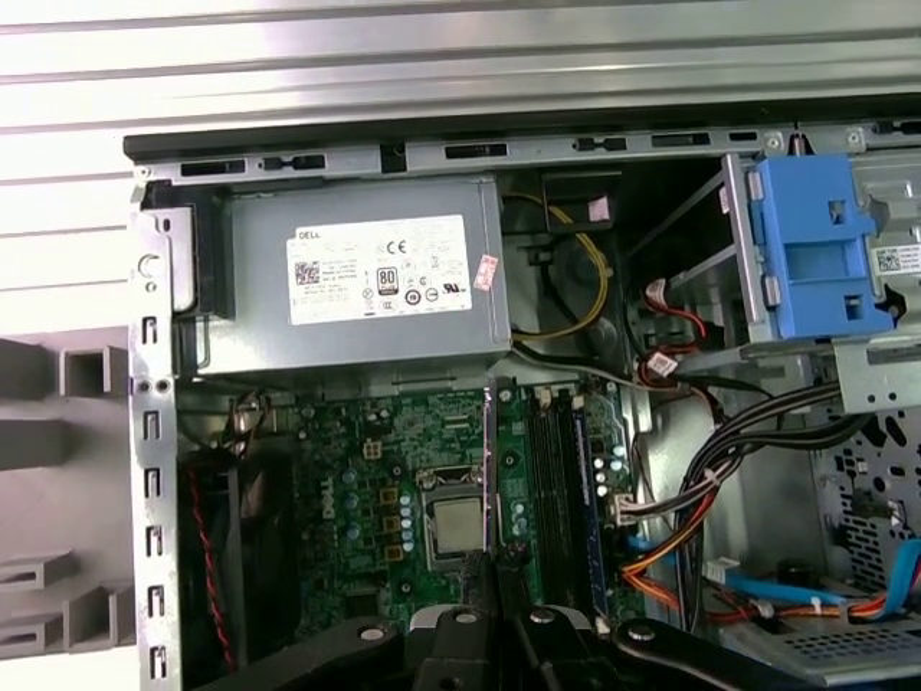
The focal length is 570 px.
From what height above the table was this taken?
40 centimetres
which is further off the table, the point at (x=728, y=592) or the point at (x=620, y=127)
the point at (x=620, y=127)
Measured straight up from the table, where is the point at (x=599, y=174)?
16 centimetres
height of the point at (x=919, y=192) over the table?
16 centimetres
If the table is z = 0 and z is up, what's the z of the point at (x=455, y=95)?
0 centimetres
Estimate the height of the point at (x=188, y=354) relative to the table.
16 centimetres
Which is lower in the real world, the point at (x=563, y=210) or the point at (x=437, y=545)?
the point at (x=437, y=545)
